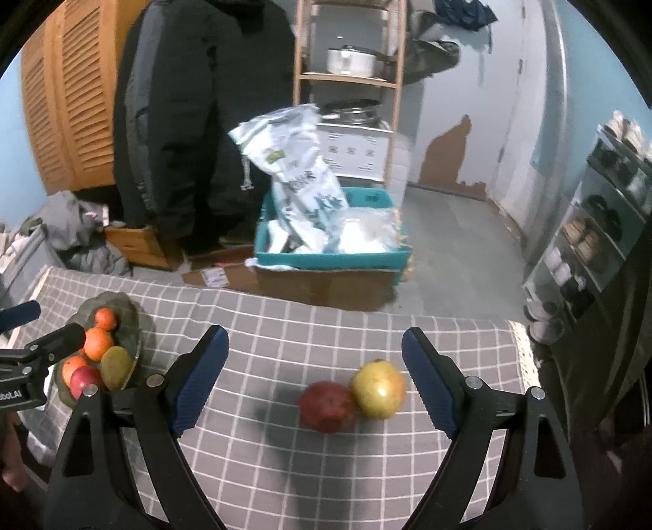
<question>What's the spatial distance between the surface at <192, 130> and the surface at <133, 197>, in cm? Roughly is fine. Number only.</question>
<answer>30</answer>
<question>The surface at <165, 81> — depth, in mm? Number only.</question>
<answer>379</answer>
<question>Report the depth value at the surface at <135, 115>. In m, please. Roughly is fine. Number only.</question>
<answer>0.42</answer>
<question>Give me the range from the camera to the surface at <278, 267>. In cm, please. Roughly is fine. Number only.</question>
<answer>54</answer>
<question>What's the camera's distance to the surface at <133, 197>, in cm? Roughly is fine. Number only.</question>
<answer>58</answer>
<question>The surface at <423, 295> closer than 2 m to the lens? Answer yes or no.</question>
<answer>Yes.</answer>
